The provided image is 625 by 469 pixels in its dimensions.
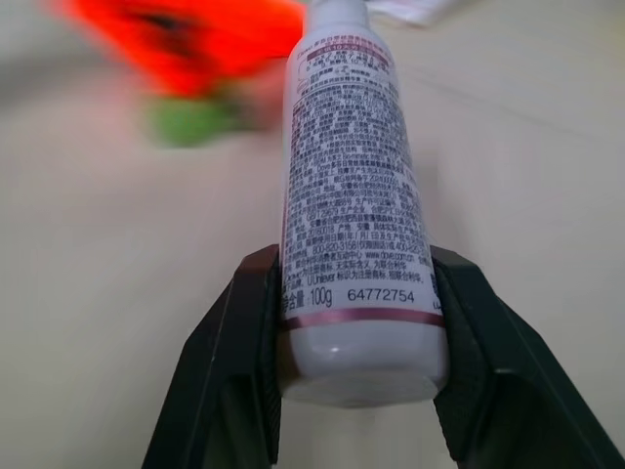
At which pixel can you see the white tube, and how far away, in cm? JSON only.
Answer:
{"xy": [354, 195], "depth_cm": 7.3}

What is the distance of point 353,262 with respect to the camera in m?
0.067

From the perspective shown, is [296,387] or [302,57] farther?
[302,57]

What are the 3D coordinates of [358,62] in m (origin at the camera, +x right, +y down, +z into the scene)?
(0.012, -0.042, 0.093)

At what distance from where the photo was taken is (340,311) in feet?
0.208

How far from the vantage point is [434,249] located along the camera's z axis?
0.265ft

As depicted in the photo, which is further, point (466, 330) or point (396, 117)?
point (396, 117)

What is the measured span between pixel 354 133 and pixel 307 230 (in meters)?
0.024

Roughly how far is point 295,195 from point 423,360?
0.128 feet

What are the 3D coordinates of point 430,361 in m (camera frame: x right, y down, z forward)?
(0.020, 0.021, 0.063)

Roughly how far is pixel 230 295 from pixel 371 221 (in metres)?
0.028

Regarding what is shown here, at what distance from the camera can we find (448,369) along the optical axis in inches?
2.58

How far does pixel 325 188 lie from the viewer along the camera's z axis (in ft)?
0.245

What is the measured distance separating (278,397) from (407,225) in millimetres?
39

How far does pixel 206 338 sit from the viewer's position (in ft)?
0.204

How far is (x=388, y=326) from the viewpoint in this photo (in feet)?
0.204

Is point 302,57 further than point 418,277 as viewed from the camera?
Yes

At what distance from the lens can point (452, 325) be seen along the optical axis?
0.066m
